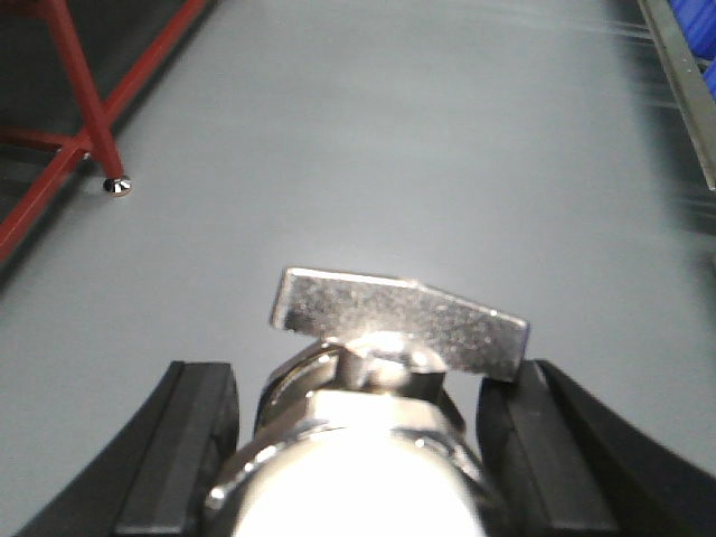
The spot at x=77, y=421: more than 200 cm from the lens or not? no
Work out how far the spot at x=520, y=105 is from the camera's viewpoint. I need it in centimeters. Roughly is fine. Looks like 202 cm.
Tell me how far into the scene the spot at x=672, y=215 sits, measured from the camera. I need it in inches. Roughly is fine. Around 68 in.
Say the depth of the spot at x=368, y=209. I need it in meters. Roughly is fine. The depth is 1.60 m.
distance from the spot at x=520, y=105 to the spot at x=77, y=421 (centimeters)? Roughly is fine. Roughly 170 cm in a straight line.
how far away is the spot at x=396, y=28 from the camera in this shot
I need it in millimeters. It's 2327 mm away.
